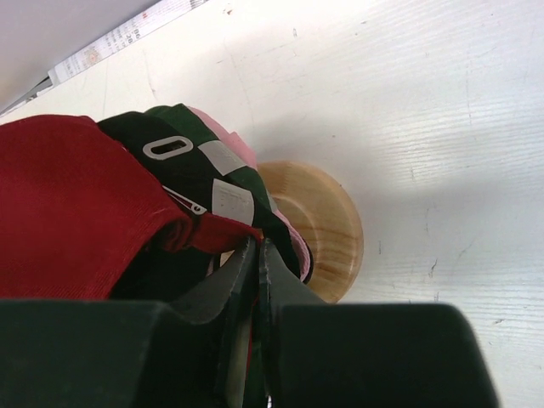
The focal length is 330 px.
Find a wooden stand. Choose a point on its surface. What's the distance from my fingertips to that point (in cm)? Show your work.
Where the fingertips would meet: pixel (258, 246), depth ≈ 14.9 cm
Wooden stand: pixel (314, 203), depth ≈ 30.5 cm
Ahead = object depth − fingertip depth = 30.5 − 14.9 = 15.6 cm
Right of the fingertips ≈ 4.5 cm
Down from the fingertips ≈ -2.2 cm
Total distance = √(ahead² + right² + down²) = √(15.6² + 4.5² + (-2.2)²) = 16.4 cm
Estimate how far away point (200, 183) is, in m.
0.159
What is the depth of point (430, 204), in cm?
26.9
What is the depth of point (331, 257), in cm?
30.0
